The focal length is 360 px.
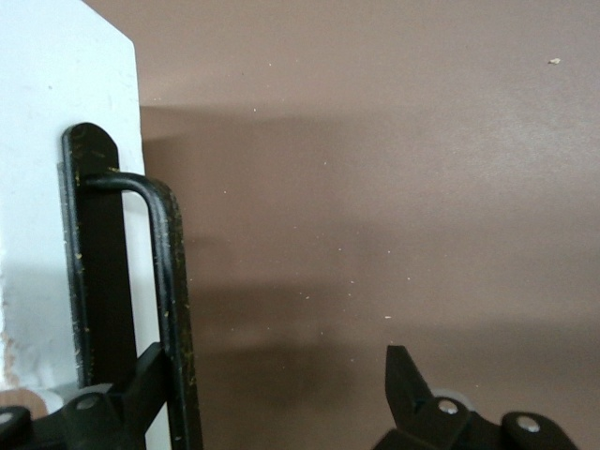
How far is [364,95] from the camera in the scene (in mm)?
274

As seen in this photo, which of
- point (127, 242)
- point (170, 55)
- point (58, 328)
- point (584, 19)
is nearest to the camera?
point (58, 328)

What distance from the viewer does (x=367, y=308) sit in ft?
0.905

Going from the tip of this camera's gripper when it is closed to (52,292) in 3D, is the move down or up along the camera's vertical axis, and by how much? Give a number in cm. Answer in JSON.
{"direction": "up", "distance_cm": 3.8}

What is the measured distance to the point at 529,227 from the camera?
0.256 meters

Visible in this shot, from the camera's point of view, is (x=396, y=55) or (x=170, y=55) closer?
(x=396, y=55)

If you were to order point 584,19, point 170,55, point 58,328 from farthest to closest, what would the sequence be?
point 170,55, point 584,19, point 58,328

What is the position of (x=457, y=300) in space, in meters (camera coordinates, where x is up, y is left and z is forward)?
(-0.052, -0.114, 0.265)

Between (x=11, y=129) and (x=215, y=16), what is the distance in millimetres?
216

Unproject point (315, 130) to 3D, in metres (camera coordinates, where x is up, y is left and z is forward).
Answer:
(0.076, -0.010, 0.281)

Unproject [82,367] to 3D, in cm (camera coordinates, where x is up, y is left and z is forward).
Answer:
(-5.3, 8.4, 13.8)

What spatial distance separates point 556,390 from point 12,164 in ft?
1.112

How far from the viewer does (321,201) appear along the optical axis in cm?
28.1

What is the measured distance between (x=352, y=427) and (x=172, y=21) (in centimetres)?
35.9

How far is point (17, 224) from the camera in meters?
0.127

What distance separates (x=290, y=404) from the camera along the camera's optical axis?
28.7 cm

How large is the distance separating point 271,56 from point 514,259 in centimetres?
23.8

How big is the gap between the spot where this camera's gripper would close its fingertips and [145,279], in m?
0.077

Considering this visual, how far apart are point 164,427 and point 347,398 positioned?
16.8 cm

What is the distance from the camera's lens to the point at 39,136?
137 mm

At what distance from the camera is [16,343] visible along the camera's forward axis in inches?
4.81

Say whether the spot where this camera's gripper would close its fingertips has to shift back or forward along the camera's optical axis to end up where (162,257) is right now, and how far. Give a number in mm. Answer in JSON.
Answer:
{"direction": "back", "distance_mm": 29}

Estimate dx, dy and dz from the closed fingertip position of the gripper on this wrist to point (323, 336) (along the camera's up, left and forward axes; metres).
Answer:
(-0.021, -0.027, 0.118)

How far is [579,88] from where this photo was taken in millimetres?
250

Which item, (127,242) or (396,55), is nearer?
(127,242)

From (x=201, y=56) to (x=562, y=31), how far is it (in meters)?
0.267
